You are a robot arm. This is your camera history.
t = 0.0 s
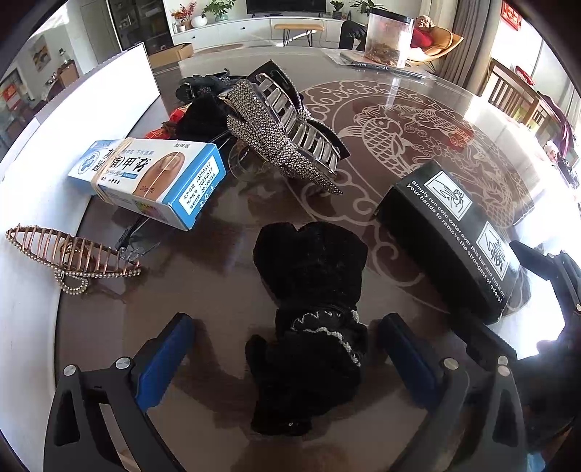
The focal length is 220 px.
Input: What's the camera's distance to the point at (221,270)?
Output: Approximately 12.9 centimetres.
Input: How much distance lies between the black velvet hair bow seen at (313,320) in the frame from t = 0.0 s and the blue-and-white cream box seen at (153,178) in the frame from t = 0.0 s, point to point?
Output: 9.8 centimetres
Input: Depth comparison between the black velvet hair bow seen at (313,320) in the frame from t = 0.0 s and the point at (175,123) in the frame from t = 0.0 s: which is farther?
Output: It's the point at (175,123) in the frame from t = 0.0 s.
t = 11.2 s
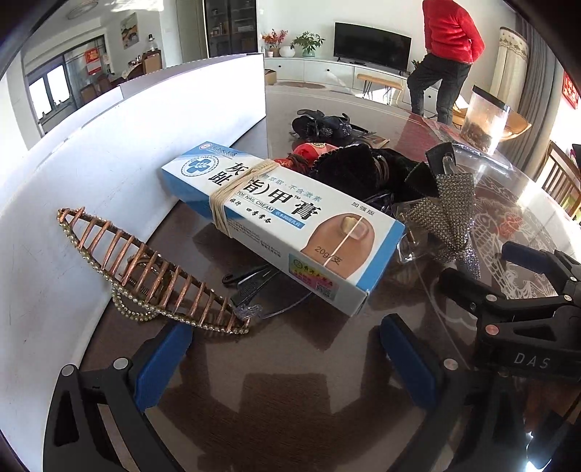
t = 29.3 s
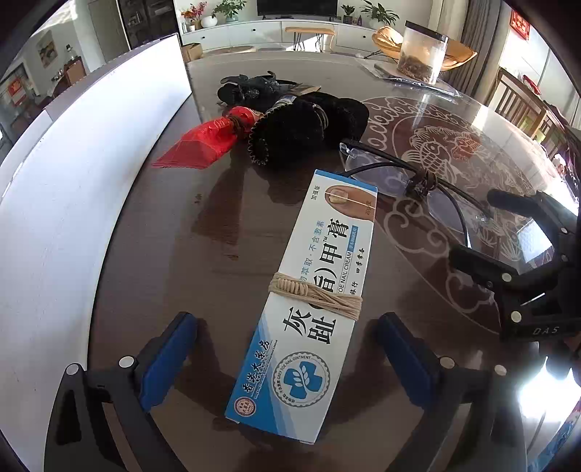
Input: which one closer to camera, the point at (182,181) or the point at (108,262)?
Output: Going with the point at (108,262).
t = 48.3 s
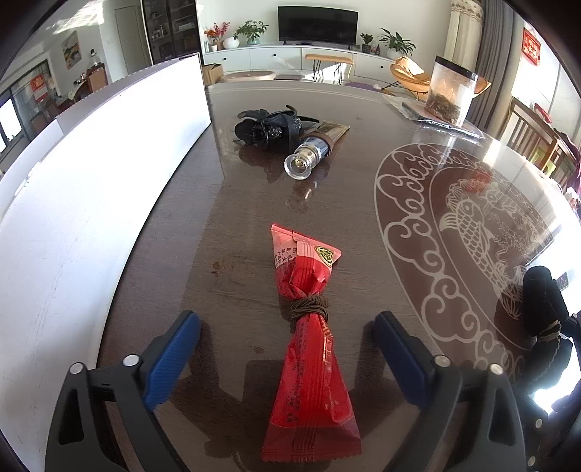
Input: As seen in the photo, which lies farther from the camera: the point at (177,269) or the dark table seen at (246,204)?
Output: I think the dark table seen at (246,204).
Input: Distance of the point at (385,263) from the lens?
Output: About 13.7 centimetres from the camera.
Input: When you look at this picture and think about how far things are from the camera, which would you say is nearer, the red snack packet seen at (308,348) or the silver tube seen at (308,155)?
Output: The red snack packet.
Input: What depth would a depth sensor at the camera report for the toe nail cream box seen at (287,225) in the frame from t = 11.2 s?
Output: Looks like 8.8 centimetres.
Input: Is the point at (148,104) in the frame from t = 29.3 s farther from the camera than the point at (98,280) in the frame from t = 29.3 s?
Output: yes
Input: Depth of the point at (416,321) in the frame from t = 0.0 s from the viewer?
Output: Around 11.3 centimetres.
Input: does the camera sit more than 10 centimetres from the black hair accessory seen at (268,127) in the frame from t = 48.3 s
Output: yes
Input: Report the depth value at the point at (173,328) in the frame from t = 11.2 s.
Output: About 9.0 centimetres.
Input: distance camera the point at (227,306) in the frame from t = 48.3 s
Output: Around 12.4 centimetres.
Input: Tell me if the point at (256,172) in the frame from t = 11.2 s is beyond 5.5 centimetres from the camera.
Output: yes
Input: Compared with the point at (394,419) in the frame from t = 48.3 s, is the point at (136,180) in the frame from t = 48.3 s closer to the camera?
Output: no
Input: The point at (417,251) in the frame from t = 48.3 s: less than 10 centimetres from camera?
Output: no
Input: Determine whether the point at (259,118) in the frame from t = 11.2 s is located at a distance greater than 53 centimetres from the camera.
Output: no
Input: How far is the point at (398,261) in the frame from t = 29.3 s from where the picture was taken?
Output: The point at (398,261) in the frame from t = 29.3 s sits about 13.7 centimetres away.
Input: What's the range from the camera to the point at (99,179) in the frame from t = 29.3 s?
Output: It's roughly 11.5 centimetres from the lens.
